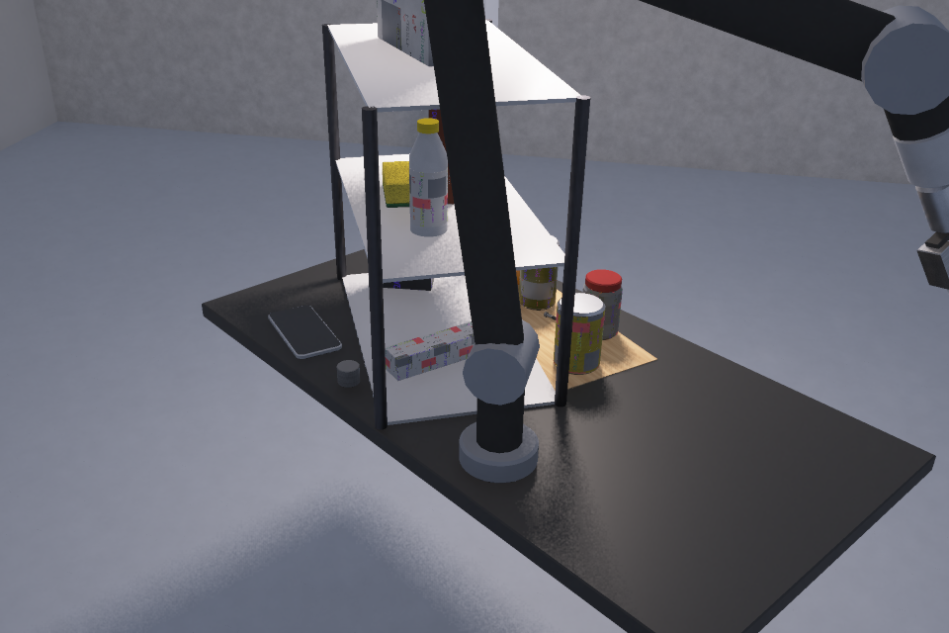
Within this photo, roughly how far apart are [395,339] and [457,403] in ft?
0.687

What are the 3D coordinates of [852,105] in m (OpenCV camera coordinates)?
(1.743, -0.973, 4.276)

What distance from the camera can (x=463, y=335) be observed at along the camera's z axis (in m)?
1.462

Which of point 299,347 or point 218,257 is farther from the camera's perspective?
point 218,257

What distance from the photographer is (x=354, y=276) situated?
1.726 meters

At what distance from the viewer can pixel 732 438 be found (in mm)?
1312

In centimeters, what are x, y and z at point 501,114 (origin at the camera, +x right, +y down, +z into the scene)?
(13.4, -99.9, 458.2)

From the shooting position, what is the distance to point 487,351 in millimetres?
1130

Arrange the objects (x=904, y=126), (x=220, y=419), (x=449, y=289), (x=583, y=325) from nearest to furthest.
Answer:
(x=904, y=126) → (x=583, y=325) → (x=449, y=289) → (x=220, y=419)

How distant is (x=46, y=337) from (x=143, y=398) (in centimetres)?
53.9

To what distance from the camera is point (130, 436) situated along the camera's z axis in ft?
8.359

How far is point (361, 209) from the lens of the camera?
1.419 m

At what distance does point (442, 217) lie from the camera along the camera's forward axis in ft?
4.354

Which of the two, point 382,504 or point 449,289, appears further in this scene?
point 382,504

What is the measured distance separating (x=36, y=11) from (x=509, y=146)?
2.524 m

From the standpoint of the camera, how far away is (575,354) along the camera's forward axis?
142.8 centimetres

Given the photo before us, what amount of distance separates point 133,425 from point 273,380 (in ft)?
1.380

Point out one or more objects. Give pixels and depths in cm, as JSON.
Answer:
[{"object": "phone", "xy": [304, 331], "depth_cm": 153.9}, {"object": "bottle", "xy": [428, 181], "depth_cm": 129.2}]
